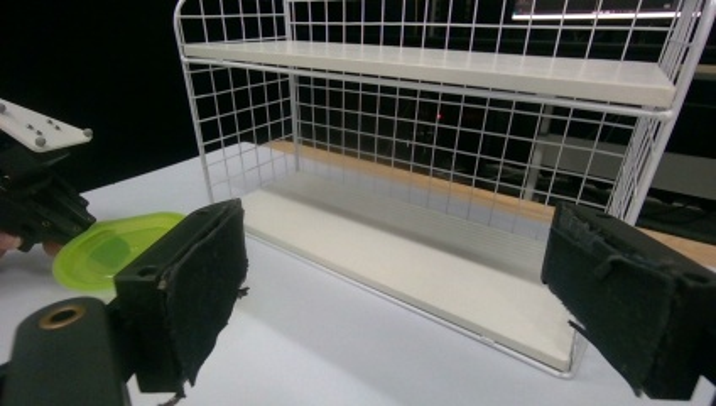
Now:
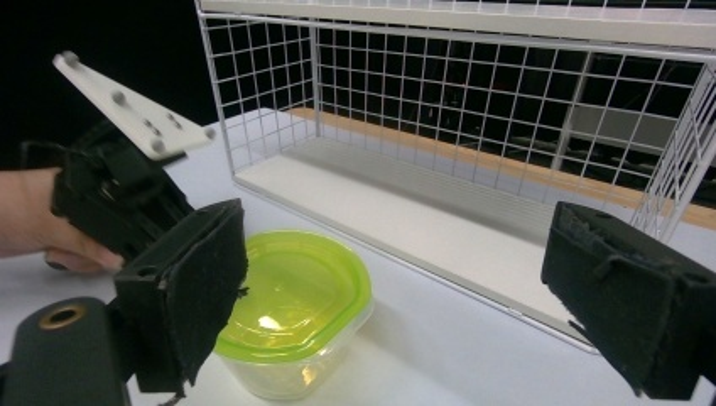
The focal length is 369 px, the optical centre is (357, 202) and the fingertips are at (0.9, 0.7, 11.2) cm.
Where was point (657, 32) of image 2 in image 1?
[596, 88]
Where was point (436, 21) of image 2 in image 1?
[405, 73]
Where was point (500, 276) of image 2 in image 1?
[474, 305]
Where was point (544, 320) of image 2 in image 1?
[515, 347]
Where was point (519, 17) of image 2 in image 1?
[477, 73]
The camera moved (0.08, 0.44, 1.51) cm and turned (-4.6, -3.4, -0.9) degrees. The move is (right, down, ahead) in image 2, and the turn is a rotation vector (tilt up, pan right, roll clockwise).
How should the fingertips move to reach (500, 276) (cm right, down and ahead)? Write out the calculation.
In image 1: (474, 305)
Lens distortion: small
With the camera's turn undone = (474, 305) rotated by (4.6, 3.4, 0.9) degrees = (495, 277)
Parallax in x = 495 − 500 = -5 px, too small to triangulate
Depth by eye ≈ 29.0 cm
Right of the camera = (x − centre x) × depth / focal length = (500 − 357) × 29.0 / 369 = 11.2 cm
Down from the camera = (y − centre y) × depth / focal length = (276 − 202) × 29.0 / 369 = 5.8 cm
Offset = (right, down, depth) − fingertips = (11.2, 5.8, 29.0) − (0.9, 0.7, 11.2) = (10.3, 5.1, 17.8) cm
If I closed now, would that point be between the fingertips? no
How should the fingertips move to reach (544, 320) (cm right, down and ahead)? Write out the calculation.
In image 1: (515, 347)
Lens distortion: small
With the camera's turn undone = (515, 347) rotated by (4.6, 3.4, 0.9) degrees = (535, 320)
Parallax in x = 535 − 544 = -9 px, too small to triangulate
Depth by eye ≈ 26.0 cm
Right of the camera ≈ 13.3 cm
Down from the camera ≈ 8.4 cm
Offset = (right, down, depth) − fingertips = (13.3, 8.4, 26.0) − (0.9, 0.7, 11.2) = (12.4, 7.7, 14.8) cm
If I closed now, would that point be between the fingertips? no
